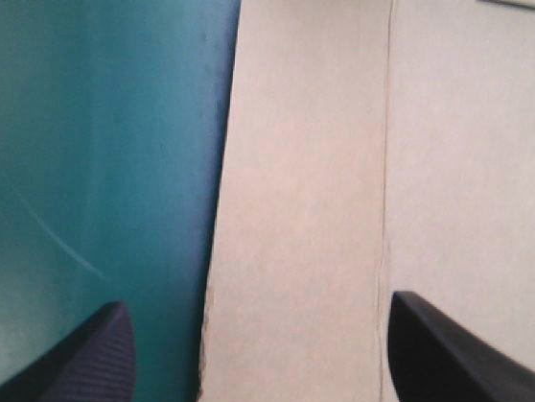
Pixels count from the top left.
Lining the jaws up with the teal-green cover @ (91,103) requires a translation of 3 inches to the left and 1 inch up.
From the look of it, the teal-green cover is 9 inches from the camera.
